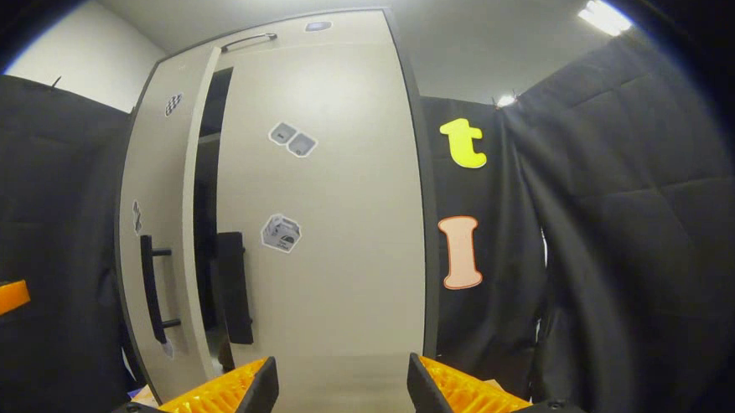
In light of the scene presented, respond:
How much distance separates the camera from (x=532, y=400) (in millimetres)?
584

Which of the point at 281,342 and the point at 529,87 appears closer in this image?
the point at 281,342

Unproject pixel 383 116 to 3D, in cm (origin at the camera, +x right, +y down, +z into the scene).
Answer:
(2.2, -12.9, 32.0)

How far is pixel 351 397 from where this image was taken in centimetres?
25.0

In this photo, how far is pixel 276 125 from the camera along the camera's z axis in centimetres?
30.6

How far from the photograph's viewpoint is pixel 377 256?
0.945 feet

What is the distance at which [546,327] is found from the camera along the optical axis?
2.417 feet

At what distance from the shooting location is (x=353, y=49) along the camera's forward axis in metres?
0.340

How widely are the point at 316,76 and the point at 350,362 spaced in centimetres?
42.0

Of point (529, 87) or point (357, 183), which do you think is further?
point (529, 87)

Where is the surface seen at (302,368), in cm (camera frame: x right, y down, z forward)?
(-7.5, 21.6, 25.4)

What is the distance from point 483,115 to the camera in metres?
1.206

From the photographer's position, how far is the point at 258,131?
0.991 feet

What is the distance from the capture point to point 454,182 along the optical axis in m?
1.047

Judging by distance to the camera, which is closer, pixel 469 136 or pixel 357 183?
pixel 357 183

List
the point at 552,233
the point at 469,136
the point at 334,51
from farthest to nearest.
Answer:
the point at 469,136
the point at 552,233
the point at 334,51

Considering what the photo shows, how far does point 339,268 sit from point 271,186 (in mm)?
131

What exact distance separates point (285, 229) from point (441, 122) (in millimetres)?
1088

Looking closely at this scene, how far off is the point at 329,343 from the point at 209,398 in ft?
0.703

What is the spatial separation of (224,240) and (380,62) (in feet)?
1.120

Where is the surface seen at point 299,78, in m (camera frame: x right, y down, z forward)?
(-0.086, -0.205, 0.322)

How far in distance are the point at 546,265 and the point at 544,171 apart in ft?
1.373

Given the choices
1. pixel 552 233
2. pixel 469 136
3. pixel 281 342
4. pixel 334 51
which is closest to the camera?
pixel 281 342
